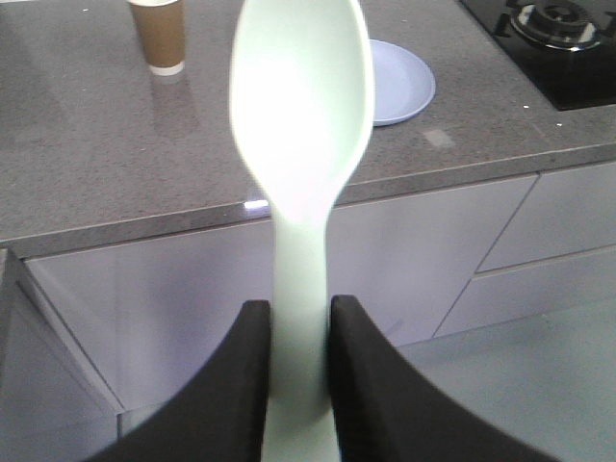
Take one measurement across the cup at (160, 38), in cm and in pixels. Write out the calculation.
True size ≈ 6.8 cm
Edges: (140, 38), (184, 38)
Size in pixels = 184 − 140 = 44 px
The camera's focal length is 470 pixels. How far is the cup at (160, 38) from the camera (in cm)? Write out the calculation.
Distance = focal length × true size ÷ size in pixels = 470 × 6.8 ÷ 44 = 72.6 cm
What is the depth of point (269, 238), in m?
0.705
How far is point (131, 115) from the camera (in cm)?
73.4
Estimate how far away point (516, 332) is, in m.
1.481
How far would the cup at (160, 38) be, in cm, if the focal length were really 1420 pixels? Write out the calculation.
Distance = focal length × true size ÷ size in pixels = 1420 × 6.8 ÷ 44 = 219.5 cm
